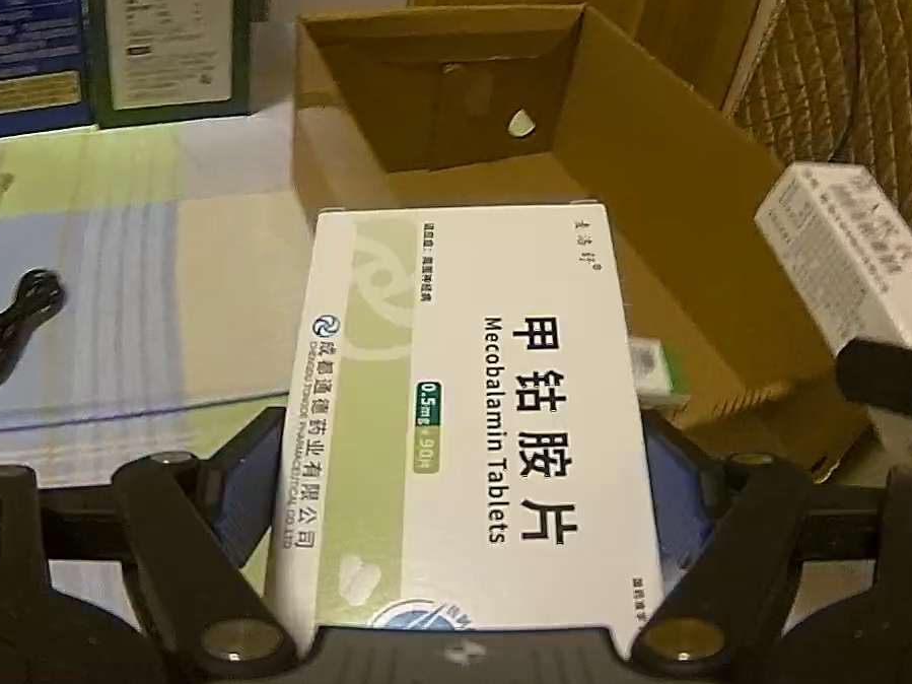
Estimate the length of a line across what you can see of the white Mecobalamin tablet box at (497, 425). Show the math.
Actual span ≈ 6.7 cm
Opposite edges: (287, 424), (641, 427)
Span in the image = √((641 − 287)² + (427 − 424)²) = 354 px
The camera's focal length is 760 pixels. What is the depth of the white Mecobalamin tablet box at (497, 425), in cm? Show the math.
Depth = focal length × actual span ÷ span in the image = 760 × 6.7 ÷ 354 = 14.4 cm
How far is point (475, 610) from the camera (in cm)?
11.5
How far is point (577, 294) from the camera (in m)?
0.160
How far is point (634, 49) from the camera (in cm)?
48.7
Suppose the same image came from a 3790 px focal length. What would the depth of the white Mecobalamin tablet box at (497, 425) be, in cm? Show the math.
Depth = focal length × actual span ÷ span in the image = 3790 × 6.7 ÷ 354 = 71.7 cm
